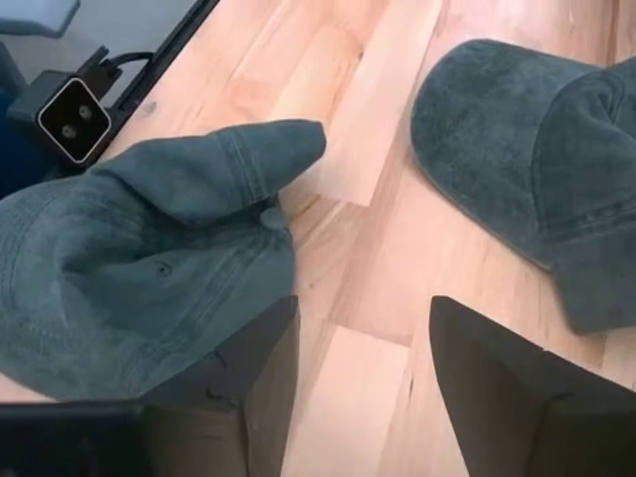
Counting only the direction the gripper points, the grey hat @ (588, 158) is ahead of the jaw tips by 0.119 m.
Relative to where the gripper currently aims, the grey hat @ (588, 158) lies 0.119 m to the right and 0.019 m up.
